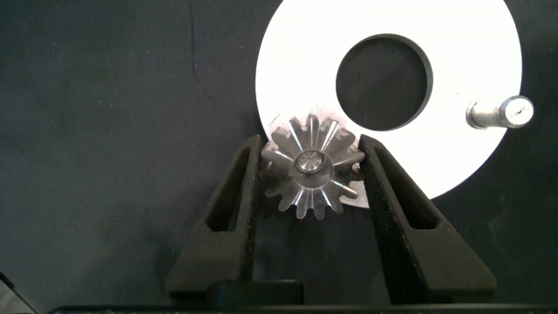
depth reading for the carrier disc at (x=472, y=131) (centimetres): 14.7
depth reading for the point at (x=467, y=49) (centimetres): 14.1
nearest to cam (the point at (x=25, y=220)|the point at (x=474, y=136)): point at (x=474, y=136)
